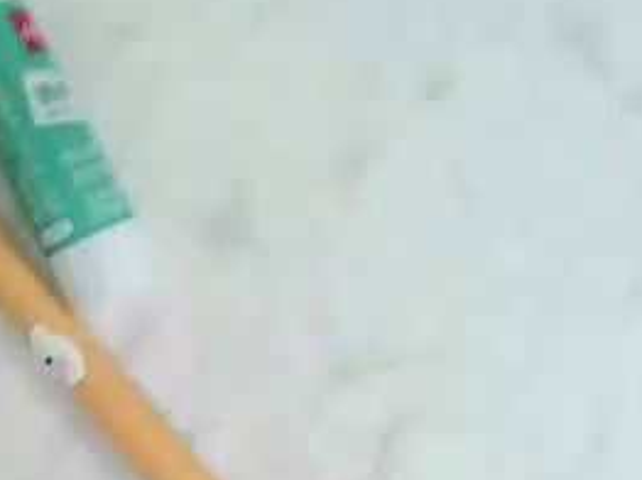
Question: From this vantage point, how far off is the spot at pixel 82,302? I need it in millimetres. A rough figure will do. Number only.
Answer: 226

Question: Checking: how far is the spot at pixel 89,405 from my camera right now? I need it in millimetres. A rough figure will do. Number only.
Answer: 225

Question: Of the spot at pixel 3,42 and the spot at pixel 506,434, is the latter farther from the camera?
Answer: Yes

